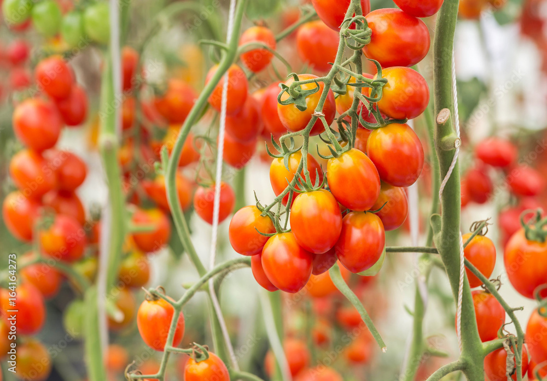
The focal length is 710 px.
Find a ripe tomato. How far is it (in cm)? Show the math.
Location: (396, 37)
Endpoints: (369, 27), (427, 51)
Size in pixels = √((427 - 369)² + (51 - 27)²) = 63 px
True size ≈ 3.6 cm
Distance from the camera = focal length × true size / size in pixels = 710 × 3.6 / 63 = 40.6 cm
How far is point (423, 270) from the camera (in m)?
0.545
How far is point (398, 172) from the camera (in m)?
0.407
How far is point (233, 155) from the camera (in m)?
0.597
